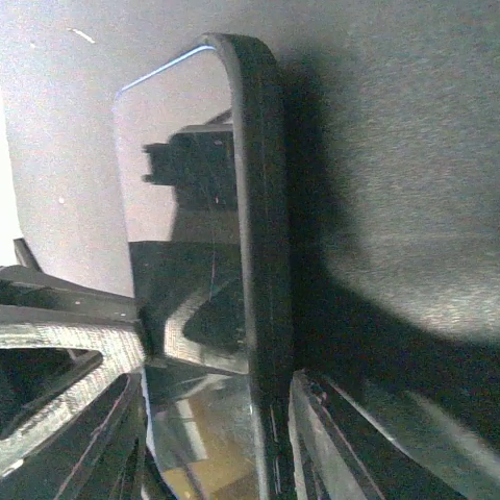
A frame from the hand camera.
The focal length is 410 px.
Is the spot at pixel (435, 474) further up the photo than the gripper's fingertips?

No.

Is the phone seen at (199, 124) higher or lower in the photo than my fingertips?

Higher.

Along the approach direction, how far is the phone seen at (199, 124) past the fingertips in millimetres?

25 mm.

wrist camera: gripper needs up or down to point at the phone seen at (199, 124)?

Up.

